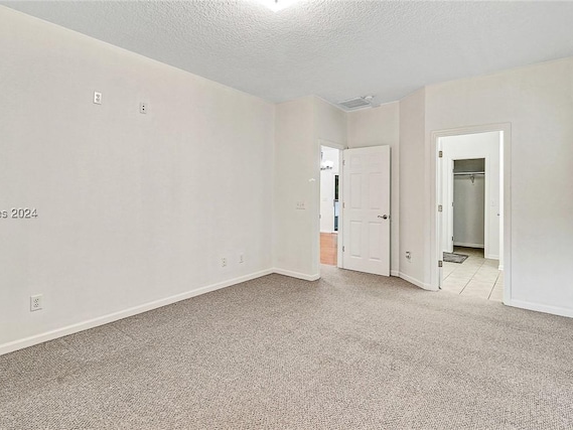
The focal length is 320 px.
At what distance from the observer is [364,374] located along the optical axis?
216 centimetres

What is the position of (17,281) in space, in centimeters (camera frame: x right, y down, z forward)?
(-212, 52, 246)

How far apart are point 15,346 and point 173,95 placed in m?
2.75

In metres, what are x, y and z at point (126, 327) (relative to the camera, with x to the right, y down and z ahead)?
(-1.47, 1.04, 2.89)

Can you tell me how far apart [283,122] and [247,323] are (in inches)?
120

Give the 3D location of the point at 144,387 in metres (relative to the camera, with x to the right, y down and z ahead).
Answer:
(-0.90, 1.09, 1.99)

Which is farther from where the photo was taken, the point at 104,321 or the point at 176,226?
the point at 176,226

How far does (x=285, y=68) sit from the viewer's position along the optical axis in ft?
11.6

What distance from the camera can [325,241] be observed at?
8.31 m

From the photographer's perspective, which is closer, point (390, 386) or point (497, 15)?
point (390, 386)

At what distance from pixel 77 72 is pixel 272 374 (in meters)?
2.98

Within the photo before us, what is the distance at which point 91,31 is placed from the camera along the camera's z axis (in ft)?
8.98

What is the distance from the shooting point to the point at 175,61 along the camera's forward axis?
3355 millimetres

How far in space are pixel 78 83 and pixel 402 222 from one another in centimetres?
421

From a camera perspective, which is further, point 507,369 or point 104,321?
point 104,321

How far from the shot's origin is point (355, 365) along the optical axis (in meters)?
2.28

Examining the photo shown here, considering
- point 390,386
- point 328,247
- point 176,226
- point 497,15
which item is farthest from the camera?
point 328,247

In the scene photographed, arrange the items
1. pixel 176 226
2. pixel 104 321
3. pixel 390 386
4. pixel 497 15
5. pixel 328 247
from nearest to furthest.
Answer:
pixel 390 386 < pixel 497 15 < pixel 104 321 < pixel 176 226 < pixel 328 247

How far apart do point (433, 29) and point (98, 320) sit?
3.94 meters

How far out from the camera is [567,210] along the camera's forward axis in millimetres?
3234

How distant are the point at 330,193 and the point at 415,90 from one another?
5936mm

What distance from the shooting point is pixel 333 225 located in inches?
387

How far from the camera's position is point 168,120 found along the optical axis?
347cm
